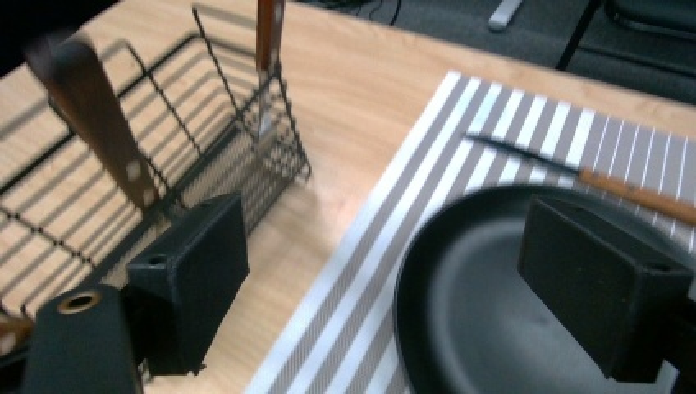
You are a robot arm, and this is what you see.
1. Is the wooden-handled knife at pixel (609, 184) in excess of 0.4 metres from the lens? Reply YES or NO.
NO
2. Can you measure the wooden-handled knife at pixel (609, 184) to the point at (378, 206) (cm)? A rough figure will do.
19 centimetres
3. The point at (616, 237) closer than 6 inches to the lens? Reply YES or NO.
YES
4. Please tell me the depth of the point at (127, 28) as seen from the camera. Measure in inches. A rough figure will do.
20 inches
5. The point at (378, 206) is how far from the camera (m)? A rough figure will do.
0.31 metres
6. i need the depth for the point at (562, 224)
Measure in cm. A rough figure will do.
8 centimetres
